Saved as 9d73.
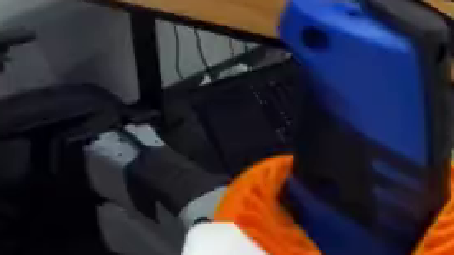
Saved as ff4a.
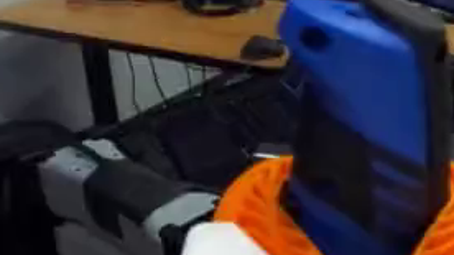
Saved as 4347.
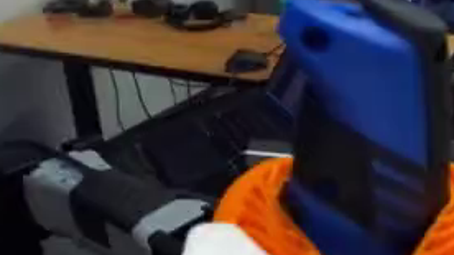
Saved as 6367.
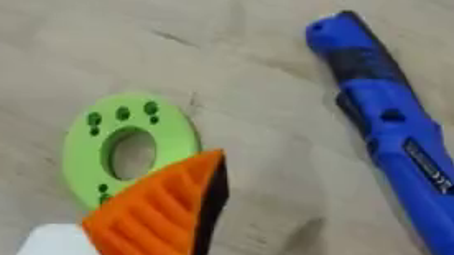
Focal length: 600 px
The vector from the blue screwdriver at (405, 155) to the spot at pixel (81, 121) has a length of 0.2 m.
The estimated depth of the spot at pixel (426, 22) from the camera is 0.5 m.
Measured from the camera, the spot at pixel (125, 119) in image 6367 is 0.5 m away.
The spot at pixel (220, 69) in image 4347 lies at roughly 1.8 m from the camera.
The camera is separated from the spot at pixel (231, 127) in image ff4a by 1.1 m.
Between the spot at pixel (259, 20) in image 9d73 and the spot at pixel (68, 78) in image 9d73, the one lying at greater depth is the spot at pixel (68, 78) in image 9d73.
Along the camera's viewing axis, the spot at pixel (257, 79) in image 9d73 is 1.2 m out.
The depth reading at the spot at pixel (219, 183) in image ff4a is 1.0 m.
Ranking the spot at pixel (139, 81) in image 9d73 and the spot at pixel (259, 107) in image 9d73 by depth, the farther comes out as the spot at pixel (139, 81) in image 9d73.
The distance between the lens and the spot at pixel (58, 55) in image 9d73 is 2.8 m.
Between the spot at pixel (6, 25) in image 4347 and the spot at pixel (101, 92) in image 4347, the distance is 0.9 m.
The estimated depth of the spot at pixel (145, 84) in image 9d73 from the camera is 3.0 m.
